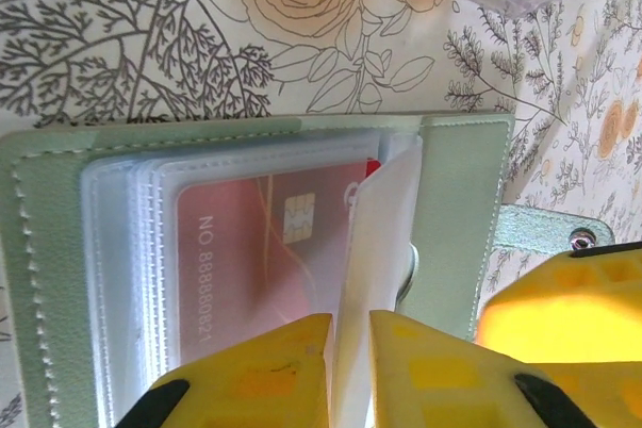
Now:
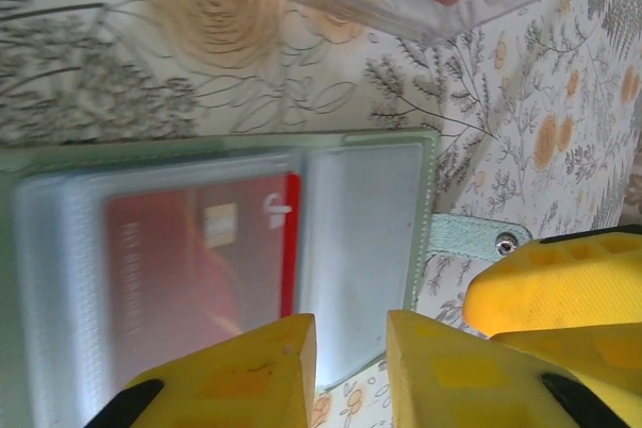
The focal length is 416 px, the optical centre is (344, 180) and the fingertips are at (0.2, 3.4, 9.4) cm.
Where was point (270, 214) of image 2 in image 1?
[349, 206]
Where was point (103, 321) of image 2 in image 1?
[173, 327]
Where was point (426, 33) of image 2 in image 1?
[511, 2]
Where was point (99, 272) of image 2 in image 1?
[170, 272]
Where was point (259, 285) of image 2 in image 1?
[332, 286]
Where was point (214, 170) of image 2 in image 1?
[293, 155]
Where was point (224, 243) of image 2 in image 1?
[301, 238]
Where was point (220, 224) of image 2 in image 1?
[299, 217]
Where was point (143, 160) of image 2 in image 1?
[217, 142]
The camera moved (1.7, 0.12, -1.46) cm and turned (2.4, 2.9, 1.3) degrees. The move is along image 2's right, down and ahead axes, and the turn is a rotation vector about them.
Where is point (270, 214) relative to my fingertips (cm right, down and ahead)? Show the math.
Match in image 1: (349, 206)
Lens distortion: small
Without the rotation = (349, 206) rotated by (-2.4, -2.9, -1.3) degrees = (329, 224)
Shift in x = 329 − 270 = 59 px
Pixels from centre = 329 − 344 = -15 px
Depth = (focal length × move right − pixels from centre × move ahead) / shift = (416 × 1.7 − (-15) × (-1.46)) / 59 = (707.2 − 21.9) / 59 = 685.3 / 59 = 11.6 cm
Right of the camera = (x − centre x) × depth / focal length = (270 − 344) × 11.6 / 416 = -2.1 cm
Down from the camera = (y − centre y) × depth / focal length = (214 − 180) × 11.6 / 416 = 0.9 cm
From the fingertips = (right, down, depth) − fingertips = (-2.1, 0.9, 11.6) − (0.2, 3.4, 9.4) = (-2.3, -2.5, 2.2) cm
Between the fingers? no
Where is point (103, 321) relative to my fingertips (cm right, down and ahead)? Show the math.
Match in image 1: (173, 327)
Lens distortion: small
Without the rotation = (173, 327) rotated by (-2.4, -2.9, -1.3) degrees = (149, 355)
Shift in x = 149 − 103 = 46 px
Pixels from centre = 149 − 344 = -195 px
Depth = (focal length × move right − pixels from centre × move ahead) / shift = (416 × 1.7 − (-195) × (-1.46)) / 46 = (707.2 − 284.7) / 46 = 422.5 / 46 = 9.2 cm
Right of the camera = (x − centre x) × depth / focal length = (103 − 344) × 9.2 / 416 = -5.3 cm
Down from the camera = (y − centre y) × depth / focal length = (321 − 180) × 9.2 / 416 = 3.1 cm
From the fingertips = (right, down, depth) − fingertips = (-5.3, 3.1, 9.2) − (0.2, 3.4, 9.4) = (-5.5, -0.3, -0.2) cm
Between the fingers? no
